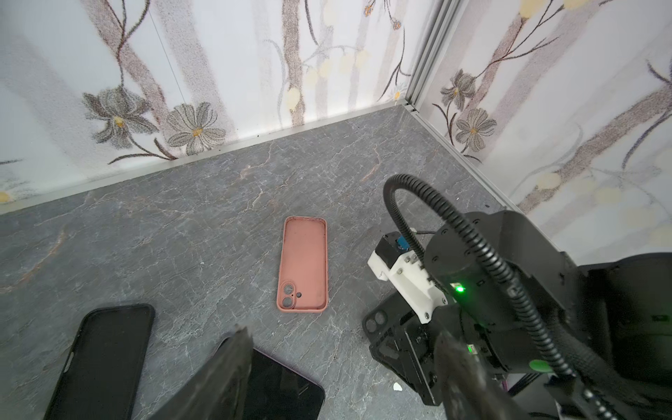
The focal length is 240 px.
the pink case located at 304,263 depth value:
37.9 centimeters
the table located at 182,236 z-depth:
36.9 centimeters
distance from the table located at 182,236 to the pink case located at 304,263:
19.6 centimeters
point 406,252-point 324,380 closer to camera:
point 406,252
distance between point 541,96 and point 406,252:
48.8 centimeters
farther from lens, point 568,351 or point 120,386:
point 120,386
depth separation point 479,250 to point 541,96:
35.9 centimeters
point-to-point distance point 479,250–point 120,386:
39.1 centimeters
